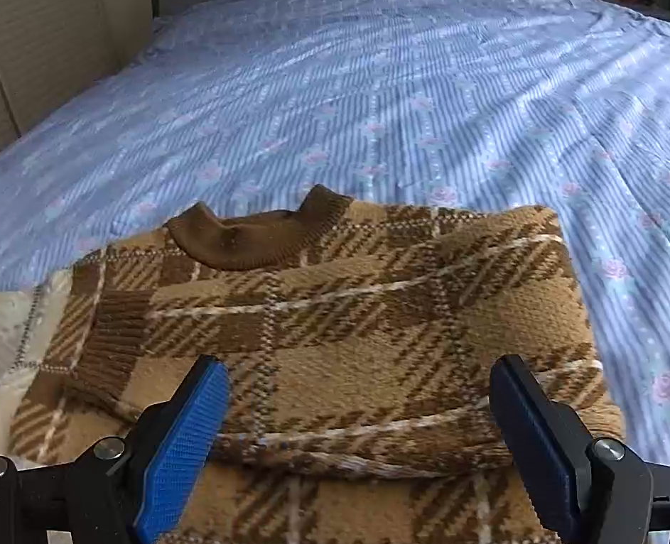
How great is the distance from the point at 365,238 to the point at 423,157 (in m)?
0.114

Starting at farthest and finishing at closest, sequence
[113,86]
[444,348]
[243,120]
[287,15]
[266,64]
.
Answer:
[287,15] > [113,86] > [266,64] > [243,120] > [444,348]

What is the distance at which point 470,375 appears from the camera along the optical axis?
18.9 centimetres

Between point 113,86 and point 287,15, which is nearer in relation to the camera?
point 113,86

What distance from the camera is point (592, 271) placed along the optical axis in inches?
9.31

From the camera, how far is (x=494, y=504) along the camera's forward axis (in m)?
0.155

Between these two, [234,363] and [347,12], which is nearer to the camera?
[234,363]

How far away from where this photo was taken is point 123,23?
1.882 meters

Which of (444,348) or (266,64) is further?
(266,64)

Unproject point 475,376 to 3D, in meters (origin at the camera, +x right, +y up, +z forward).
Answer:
(0.063, -0.048, 0.188)

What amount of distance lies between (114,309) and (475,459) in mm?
237

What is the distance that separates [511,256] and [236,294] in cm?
15.8

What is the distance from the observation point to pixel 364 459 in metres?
0.171

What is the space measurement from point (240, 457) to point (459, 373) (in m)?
0.108

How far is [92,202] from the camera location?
0.408 meters

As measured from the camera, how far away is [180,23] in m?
1.372

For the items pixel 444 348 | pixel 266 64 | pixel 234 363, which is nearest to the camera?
pixel 444 348

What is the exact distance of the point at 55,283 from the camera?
0.998 ft

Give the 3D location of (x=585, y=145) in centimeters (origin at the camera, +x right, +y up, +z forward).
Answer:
(22.1, 10.9, 33.1)

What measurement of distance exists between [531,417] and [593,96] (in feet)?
1.523

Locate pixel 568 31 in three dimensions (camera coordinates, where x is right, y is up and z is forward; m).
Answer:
(0.460, 0.471, 0.681)

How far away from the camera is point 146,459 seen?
0.074 meters

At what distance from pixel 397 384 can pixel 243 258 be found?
0.142 meters
